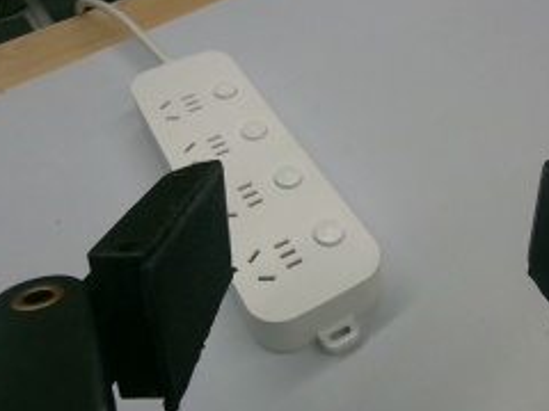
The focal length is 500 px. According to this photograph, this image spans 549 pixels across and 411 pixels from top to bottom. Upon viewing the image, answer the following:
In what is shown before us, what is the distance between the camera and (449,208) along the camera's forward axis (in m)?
0.275

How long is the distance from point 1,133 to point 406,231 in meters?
0.278

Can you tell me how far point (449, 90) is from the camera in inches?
13.45

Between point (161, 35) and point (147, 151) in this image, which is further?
point (161, 35)

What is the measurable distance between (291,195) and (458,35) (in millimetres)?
231

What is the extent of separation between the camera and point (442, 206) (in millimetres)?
277

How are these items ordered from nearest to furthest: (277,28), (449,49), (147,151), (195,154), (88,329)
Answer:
(88,329), (195,154), (147,151), (449,49), (277,28)

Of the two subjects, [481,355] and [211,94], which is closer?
[481,355]

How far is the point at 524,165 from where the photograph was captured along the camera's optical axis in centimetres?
28.8

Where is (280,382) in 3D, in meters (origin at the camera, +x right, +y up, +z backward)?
(0.003, -0.080, -0.225)

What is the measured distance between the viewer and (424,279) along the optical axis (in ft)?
0.813

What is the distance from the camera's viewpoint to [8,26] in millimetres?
1910

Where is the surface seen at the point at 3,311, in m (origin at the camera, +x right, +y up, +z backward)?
(-0.037, -0.015, -0.075)

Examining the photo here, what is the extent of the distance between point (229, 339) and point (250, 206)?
65 mm

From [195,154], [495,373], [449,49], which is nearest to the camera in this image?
[495,373]

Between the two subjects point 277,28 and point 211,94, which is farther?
point 277,28

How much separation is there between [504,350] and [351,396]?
0.075 m

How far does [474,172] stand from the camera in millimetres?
290

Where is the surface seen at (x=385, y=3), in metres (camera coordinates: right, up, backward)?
(0.097, 0.176, -0.424)

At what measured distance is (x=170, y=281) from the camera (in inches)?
3.20

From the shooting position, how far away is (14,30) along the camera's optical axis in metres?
1.888

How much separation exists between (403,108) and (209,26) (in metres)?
0.184
